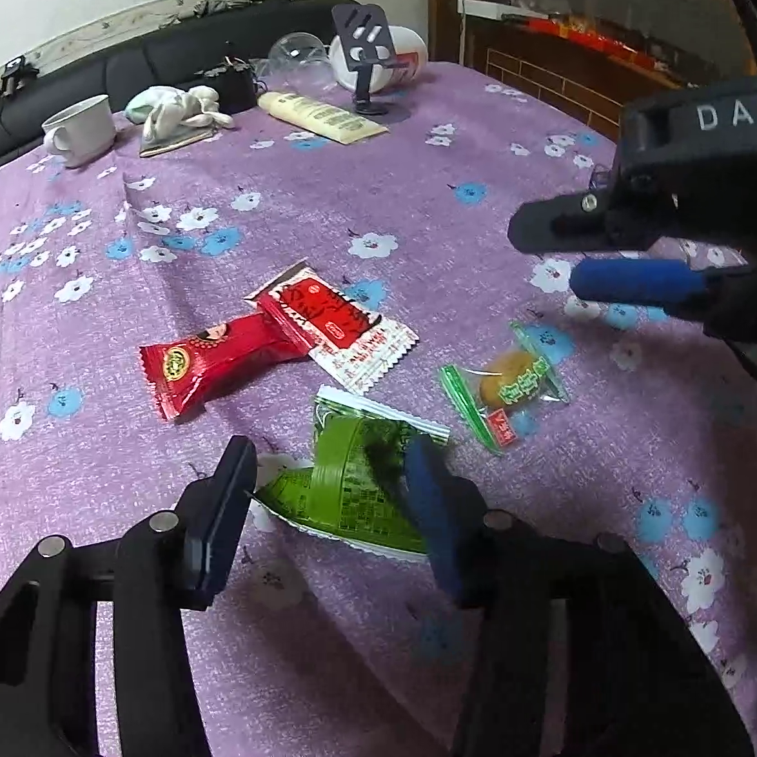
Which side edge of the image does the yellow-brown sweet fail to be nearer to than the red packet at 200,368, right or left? Left
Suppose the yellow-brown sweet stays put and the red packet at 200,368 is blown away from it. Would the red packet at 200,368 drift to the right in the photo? No
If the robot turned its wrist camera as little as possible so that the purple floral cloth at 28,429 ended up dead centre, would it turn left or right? Left
